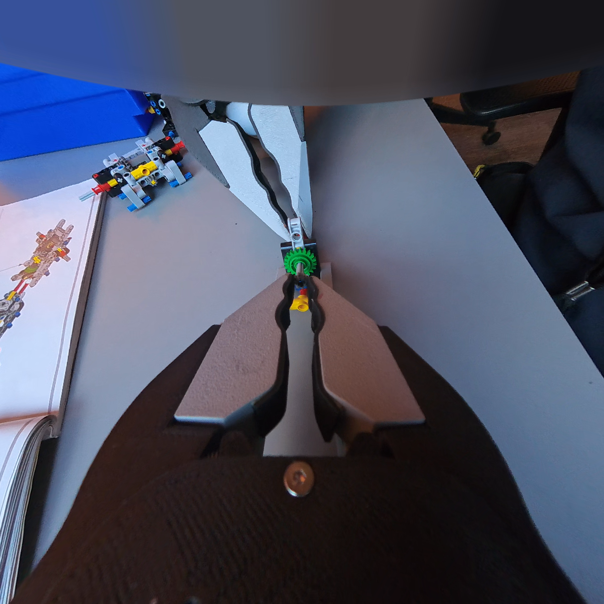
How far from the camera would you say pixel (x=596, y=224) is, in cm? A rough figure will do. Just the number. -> 16
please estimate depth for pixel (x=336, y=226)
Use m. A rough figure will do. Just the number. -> 0.21
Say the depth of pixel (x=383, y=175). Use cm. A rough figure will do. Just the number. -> 23
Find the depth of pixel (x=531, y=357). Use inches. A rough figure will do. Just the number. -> 6
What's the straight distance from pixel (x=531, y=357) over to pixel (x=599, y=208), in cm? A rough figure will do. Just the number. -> 12
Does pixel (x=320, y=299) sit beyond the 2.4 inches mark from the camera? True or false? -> true
